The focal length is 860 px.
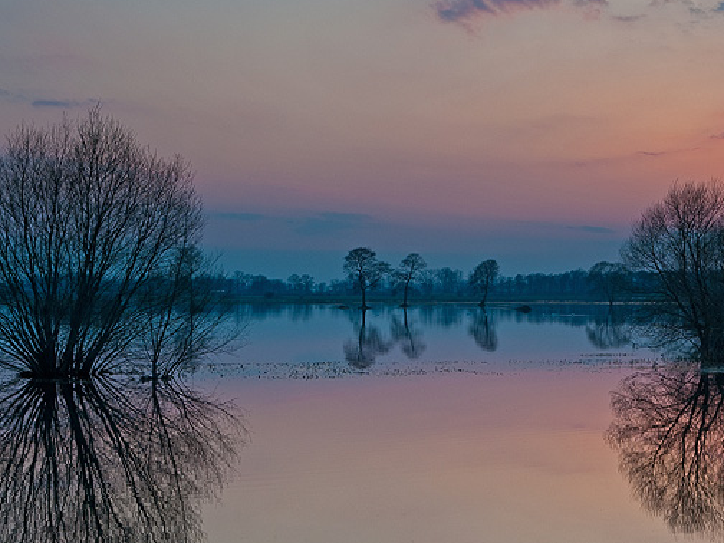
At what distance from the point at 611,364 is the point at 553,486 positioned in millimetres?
28379

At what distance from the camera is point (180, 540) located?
13.5m

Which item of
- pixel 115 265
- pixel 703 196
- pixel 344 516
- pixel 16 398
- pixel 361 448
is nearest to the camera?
pixel 344 516

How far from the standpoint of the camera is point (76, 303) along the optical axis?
37116 mm

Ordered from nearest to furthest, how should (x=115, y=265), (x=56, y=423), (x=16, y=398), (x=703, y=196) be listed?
(x=56, y=423) < (x=16, y=398) < (x=115, y=265) < (x=703, y=196)

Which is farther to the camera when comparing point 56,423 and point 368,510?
point 56,423

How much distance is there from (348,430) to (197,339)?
19.4 meters

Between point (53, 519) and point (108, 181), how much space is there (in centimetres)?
2533

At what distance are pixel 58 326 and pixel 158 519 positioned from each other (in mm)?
23875

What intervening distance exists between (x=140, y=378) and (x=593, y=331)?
4754cm

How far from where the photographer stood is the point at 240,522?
14654 mm

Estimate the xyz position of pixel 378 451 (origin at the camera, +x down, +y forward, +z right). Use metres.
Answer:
(4.37, 20.72, 0.40)

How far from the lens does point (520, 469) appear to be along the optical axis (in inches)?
724

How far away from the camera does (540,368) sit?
41372 millimetres

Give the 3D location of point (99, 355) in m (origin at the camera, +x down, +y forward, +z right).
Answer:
(3.72, 38.84, -11.46)

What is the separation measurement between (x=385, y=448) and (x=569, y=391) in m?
13.4

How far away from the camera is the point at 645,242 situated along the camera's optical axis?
45860mm

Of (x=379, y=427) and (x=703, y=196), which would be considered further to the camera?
(x=703, y=196)

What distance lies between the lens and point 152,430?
79.9ft

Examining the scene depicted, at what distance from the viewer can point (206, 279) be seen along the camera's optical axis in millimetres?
41879

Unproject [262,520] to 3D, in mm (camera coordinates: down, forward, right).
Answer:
(4256, 14733, -1695)

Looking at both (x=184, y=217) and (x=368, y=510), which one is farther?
(x=184, y=217)

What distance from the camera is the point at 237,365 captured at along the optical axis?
4454 cm
